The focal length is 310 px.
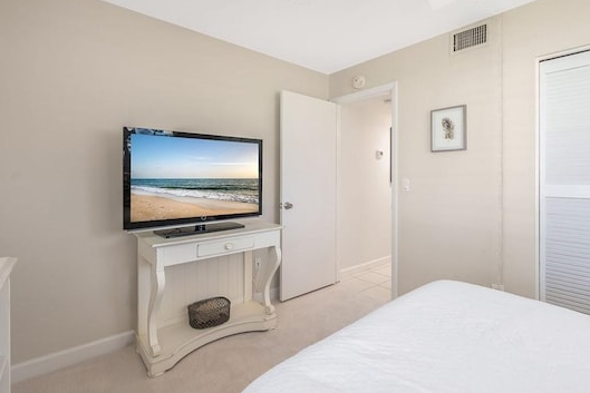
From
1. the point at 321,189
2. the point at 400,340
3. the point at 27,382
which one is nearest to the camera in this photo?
the point at 400,340

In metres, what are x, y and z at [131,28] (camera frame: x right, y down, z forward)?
(-1.15, -1.18, 2.26)

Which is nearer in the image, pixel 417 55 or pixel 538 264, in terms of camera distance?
pixel 538 264

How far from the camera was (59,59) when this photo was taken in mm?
2001

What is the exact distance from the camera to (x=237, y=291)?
2687 mm

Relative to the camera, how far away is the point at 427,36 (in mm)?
2631

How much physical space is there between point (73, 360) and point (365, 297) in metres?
2.42

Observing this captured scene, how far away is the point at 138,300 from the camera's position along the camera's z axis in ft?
7.16

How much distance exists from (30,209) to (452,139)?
118 inches

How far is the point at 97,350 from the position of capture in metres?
2.10

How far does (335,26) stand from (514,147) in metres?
1.64

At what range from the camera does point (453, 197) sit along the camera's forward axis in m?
2.52

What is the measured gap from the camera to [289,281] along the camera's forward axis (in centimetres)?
303

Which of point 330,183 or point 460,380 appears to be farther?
point 330,183

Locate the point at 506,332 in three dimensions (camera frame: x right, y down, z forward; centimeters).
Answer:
(73, 47, 101)

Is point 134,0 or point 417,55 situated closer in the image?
point 134,0

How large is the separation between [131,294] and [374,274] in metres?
2.74

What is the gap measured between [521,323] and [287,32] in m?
2.52

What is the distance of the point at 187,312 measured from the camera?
2380 millimetres

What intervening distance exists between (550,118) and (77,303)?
3392 millimetres

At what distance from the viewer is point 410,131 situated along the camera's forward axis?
110 inches

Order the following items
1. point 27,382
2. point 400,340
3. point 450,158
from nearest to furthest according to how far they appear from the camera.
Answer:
point 400,340
point 27,382
point 450,158

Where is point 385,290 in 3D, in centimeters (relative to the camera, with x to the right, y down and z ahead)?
(100, 103, 329)
